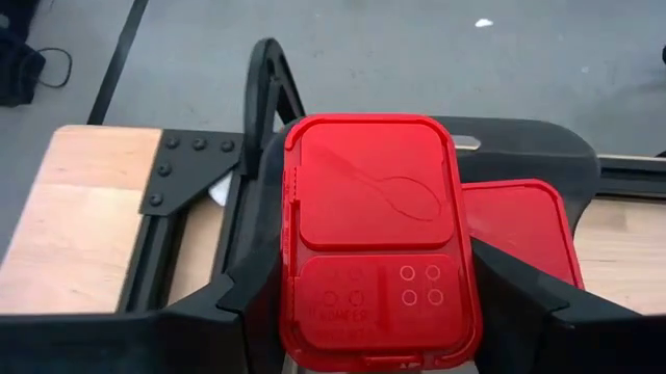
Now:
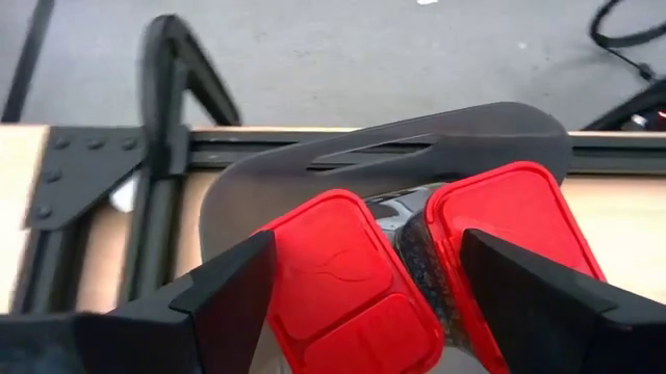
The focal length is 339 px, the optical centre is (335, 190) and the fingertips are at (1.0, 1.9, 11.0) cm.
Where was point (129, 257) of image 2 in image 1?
[221, 246]
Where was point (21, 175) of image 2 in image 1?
[140, 168]
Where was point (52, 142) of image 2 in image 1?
[164, 143]
